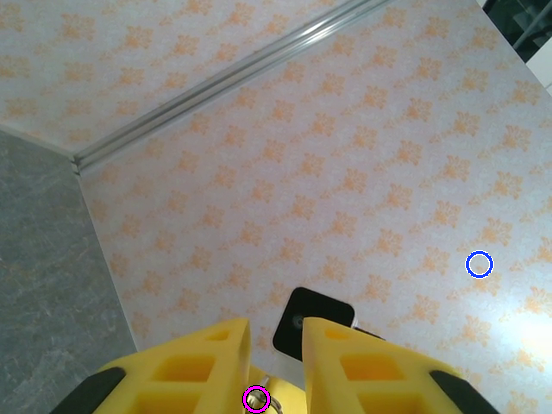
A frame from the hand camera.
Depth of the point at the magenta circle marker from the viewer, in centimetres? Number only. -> 10.2
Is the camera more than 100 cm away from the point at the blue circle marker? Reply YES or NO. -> NO
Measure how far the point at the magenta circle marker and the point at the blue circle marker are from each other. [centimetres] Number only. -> 67.7
